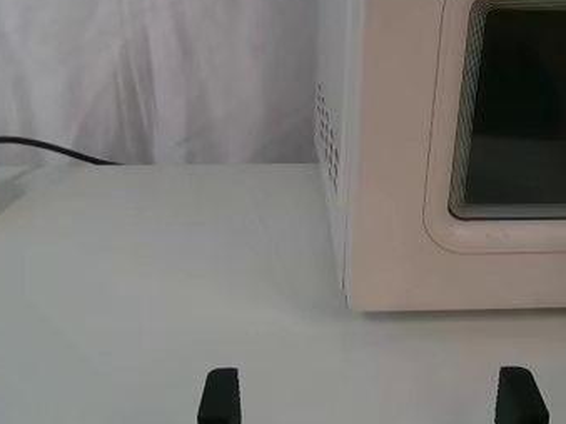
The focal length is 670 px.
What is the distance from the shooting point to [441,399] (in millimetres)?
340

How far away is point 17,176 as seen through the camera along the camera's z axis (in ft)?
2.018

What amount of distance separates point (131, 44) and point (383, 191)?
38.6cm

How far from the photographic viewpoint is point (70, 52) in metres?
0.646

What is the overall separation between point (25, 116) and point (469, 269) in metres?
0.484

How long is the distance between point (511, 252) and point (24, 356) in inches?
10.94

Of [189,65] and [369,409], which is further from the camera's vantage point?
[189,65]

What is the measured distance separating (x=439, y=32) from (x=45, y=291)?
0.295 metres

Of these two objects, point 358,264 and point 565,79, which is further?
point 358,264

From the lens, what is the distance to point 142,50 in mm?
648

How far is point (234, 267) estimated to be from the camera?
1.521 ft

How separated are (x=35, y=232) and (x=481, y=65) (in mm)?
355

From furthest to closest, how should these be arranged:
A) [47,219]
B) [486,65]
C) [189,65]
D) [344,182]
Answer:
[189,65], [47,219], [344,182], [486,65]

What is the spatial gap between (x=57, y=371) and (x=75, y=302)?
68 mm

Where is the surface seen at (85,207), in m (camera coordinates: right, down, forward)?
(-0.160, -0.004, 0.555)

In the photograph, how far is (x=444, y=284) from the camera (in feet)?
1.252

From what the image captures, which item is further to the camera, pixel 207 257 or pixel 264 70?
pixel 264 70

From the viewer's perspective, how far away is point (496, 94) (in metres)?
0.334

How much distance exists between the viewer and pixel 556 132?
13.62 inches

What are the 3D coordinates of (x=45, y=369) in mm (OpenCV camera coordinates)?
(-126, 83, 369)

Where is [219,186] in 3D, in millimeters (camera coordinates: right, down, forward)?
(-55, -24, 593)

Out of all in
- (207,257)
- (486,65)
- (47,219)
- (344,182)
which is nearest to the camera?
(486,65)

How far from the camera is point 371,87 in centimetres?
32.6
